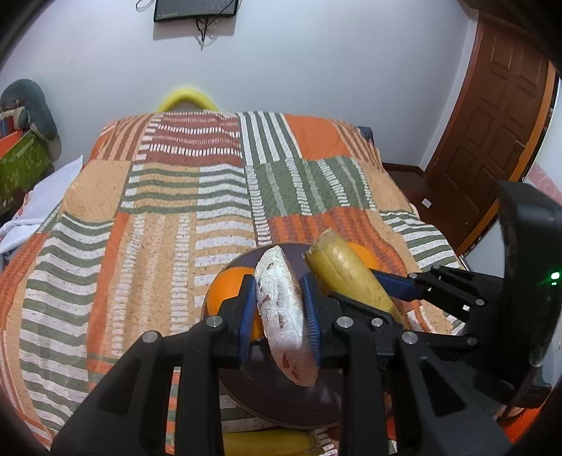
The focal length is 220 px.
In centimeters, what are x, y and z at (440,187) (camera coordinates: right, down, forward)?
(150.5, -36.5, 161.5)

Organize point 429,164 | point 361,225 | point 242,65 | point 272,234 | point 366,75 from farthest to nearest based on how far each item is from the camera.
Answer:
1. point 429,164
2. point 366,75
3. point 242,65
4. point 361,225
5. point 272,234

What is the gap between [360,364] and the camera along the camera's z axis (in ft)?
0.180

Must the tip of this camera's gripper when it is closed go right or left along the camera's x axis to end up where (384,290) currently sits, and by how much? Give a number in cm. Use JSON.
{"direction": "right", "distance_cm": 7.6}

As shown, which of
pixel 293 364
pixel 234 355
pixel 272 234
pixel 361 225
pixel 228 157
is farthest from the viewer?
pixel 228 157

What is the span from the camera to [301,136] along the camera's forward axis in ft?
1.376

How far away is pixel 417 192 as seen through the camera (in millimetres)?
1615

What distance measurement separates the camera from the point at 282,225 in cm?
28.7

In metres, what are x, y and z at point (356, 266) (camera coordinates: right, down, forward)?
(0.054, 0.029, 0.148)

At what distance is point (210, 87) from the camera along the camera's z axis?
0.926m

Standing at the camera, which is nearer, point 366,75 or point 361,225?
point 361,225

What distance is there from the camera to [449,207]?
1.545 m

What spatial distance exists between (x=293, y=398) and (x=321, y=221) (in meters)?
0.230

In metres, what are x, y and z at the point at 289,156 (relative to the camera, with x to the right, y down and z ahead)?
(0.013, -0.127, 0.377)

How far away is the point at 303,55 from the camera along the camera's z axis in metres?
0.911

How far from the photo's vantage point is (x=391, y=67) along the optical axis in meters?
1.028

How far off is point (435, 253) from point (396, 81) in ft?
4.825

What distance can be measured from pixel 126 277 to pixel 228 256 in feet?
0.382

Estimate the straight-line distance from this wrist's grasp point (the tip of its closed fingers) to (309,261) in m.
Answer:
0.038

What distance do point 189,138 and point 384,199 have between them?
0.393 m

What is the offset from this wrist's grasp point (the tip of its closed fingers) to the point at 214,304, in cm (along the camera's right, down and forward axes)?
(-5.0, 2.4, 1.8)

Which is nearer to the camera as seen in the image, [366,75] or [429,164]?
[366,75]

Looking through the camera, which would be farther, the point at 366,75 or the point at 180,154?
the point at 366,75

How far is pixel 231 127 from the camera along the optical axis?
0.417 m

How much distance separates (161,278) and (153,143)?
253 mm

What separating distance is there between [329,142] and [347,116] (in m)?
1.088

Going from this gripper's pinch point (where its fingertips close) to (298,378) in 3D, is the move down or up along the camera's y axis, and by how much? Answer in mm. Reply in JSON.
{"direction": "down", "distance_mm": 48}
